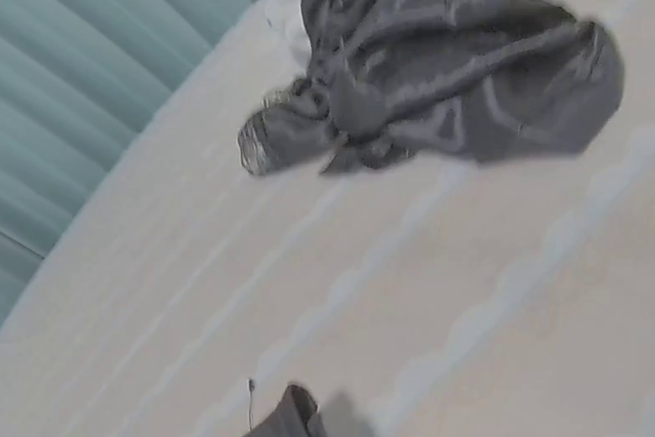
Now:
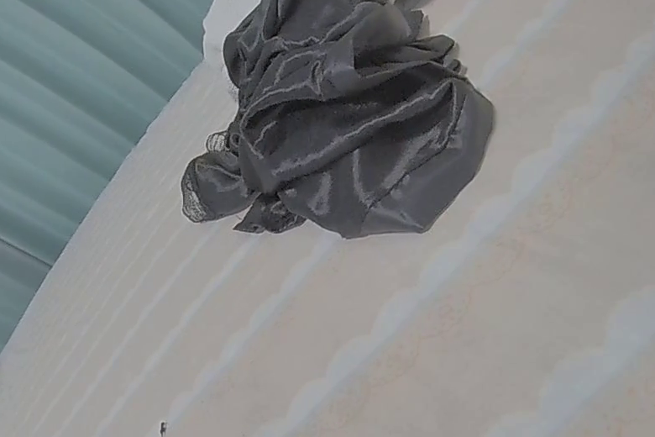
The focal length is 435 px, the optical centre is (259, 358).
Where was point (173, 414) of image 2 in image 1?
[265, 368]
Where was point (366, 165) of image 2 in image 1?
[503, 93]
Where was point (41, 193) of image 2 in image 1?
[38, 182]
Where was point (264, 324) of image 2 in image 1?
[386, 259]
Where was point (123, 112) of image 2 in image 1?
[127, 101]
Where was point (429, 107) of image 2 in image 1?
[571, 40]
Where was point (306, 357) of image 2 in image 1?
[458, 283]
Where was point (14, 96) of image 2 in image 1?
[16, 79]
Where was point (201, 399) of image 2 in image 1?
[306, 345]
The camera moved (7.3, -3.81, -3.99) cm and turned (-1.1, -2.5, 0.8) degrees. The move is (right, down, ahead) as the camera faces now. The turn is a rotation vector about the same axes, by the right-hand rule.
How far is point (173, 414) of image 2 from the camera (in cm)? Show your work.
In image 1: (265, 368)
Lens distortion: small
Without the rotation = (265, 368) rotated by (1.1, 2.5, -0.8) degrees = (284, 359)
Parallax in x = 284 - 173 = 111 px
Pixels from centre = 284 - 259 = 25 px
Depth = (focal length * move right - pixels from centre * move ahead) / parallax = (435 * 7.3 - 25 * (-3.99)) / 111 = (3175.5 - (-99.75)) / 111 = 3275.25 / 111 = 29.5 cm
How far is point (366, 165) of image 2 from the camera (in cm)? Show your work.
In image 1: (503, 93)
Lens distortion: too large to triangulate
Estimated depth ~ 21.0 cm
